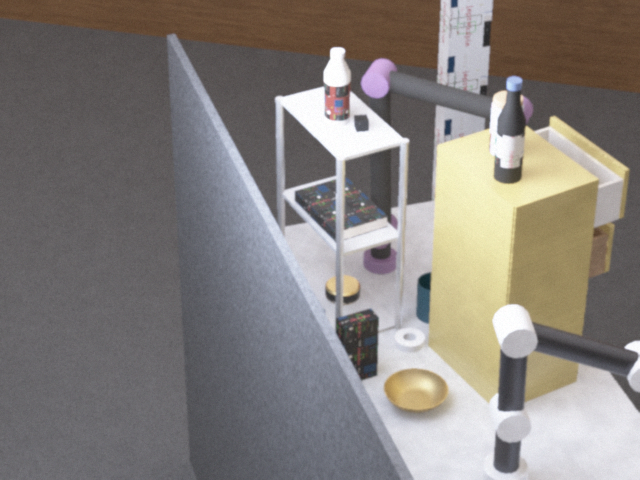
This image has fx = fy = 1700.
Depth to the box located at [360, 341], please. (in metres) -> The depth is 3.80m.
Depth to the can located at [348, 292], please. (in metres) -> The depth is 4.08m.
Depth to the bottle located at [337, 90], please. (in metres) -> The depth is 3.74m.
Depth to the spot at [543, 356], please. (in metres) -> The depth is 3.76m.
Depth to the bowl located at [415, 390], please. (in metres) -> The depth is 3.84m.
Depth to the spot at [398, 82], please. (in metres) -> The depth is 3.93m.
